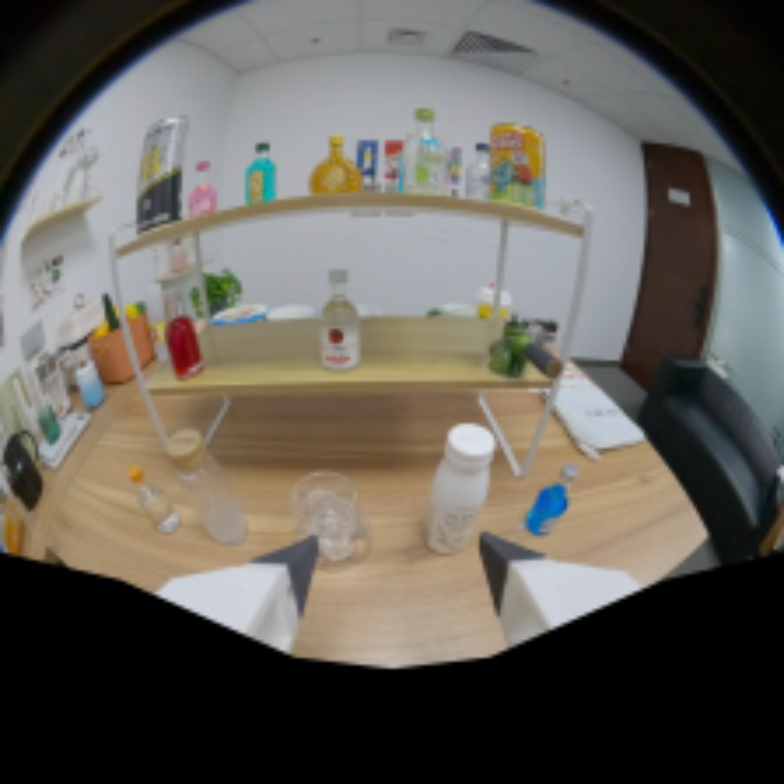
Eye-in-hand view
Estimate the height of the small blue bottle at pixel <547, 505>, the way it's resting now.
0.100 m

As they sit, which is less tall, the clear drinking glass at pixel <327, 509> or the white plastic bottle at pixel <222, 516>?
The clear drinking glass

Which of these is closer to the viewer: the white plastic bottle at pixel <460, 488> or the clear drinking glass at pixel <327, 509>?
The white plastic bottle

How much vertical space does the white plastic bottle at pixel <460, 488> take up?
0.154 m

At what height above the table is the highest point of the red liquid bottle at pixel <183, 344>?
0.227 m

